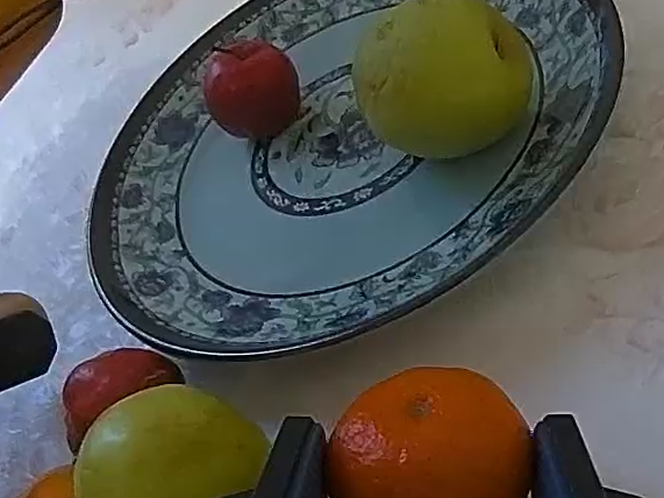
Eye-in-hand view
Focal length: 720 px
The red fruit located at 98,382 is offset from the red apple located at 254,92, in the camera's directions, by 2.6 cm left, 8.2 cm down and 5.6 cm back.
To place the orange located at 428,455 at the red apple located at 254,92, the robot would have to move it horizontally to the left in the image.
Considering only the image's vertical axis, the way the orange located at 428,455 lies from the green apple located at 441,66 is down.
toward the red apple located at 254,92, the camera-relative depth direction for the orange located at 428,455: farther
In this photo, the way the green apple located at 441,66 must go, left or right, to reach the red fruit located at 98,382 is left.
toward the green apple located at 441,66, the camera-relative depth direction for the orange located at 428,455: farther
